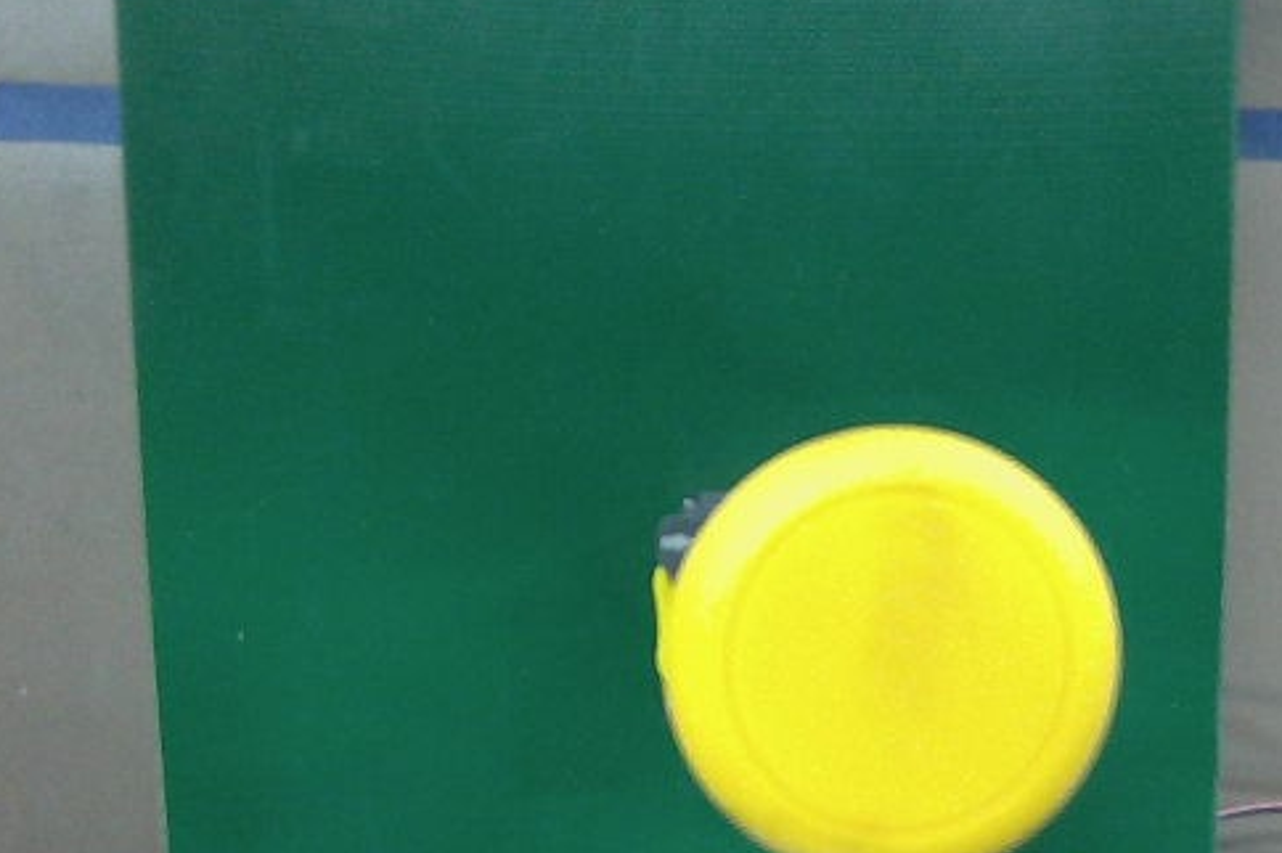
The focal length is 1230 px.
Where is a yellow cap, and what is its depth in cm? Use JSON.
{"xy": [886, 652], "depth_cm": 13.5}
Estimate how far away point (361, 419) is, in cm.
16.5
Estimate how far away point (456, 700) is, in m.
0.170
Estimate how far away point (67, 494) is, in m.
0.232
